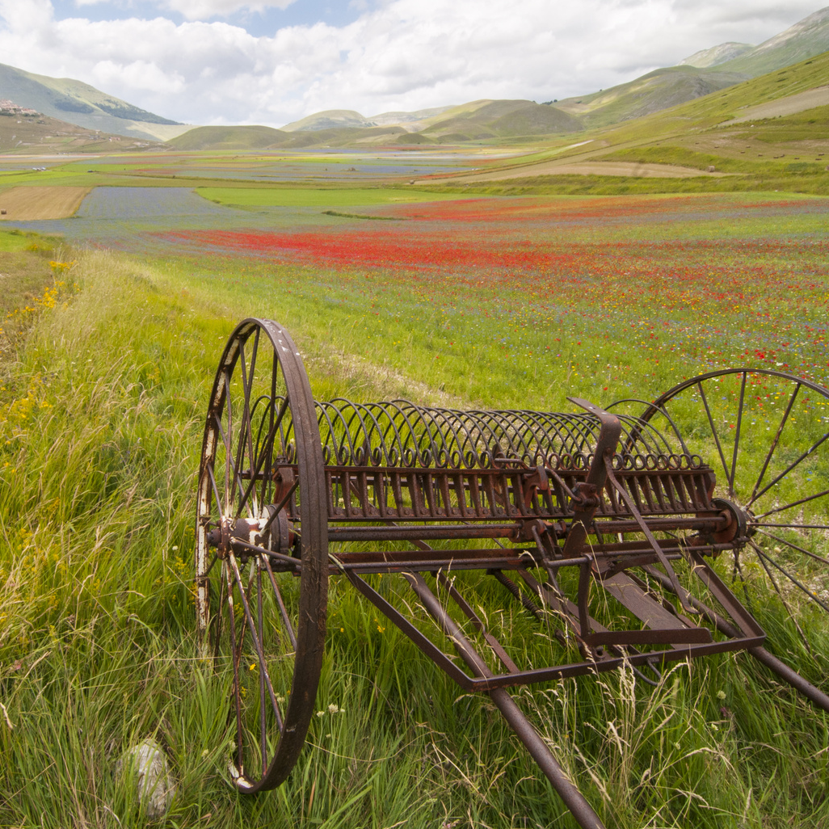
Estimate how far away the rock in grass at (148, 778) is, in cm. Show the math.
Edge pixels: (128, 750), (167, 810)
Real size ≈ 28.9 cm
Size in the image = √((167 − 128)² + (810 − 750)²) = 72 px
Focal length ≈ 570 px
Distance = focal length × real size ÷ size in the image = 570 × 28.9 ÷ 72 = 228.8 cm
